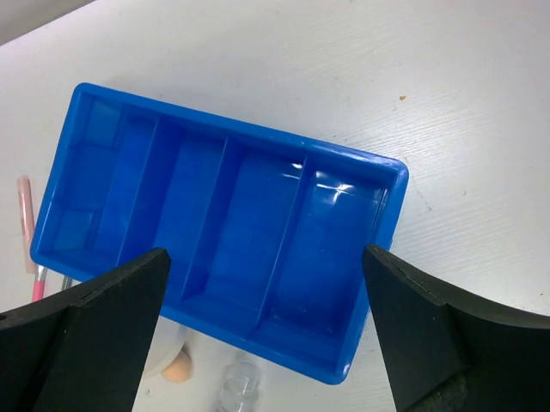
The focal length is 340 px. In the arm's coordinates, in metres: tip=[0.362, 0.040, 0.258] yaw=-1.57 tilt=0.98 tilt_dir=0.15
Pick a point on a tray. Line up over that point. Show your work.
Tray: at (391, 223)
Going straight down, the gripper lands at: (320, 244)
Offset right in the image ≈ 0.068 m
Offset up in the image ≈ 0.018 m
Image right, in the arm's axes = (cos(yaw), sin(yaw)) = (cos(-1.57), sin(-1.57)) = (0.001, -1.000)
Image up, in the arm's axes = (-sin(yaw), cos(yaw)) = (1.000, 0.001)
Move = offset right × image right + offset up × image up = 0.068 × (0.001, -1.000) + 0.018 × (1.000, 0.001) = (0.018, -0.068) m
New position = tip + move = (0.362, 0.040) + (0.018, -0.068) = (0.380, -0.028) m
Length of the move = √(0.018² + (-0.068)²) = 0.070 m
Lined up before moving (within 0.02 m)? 0.070 ≥ 0.02, so no
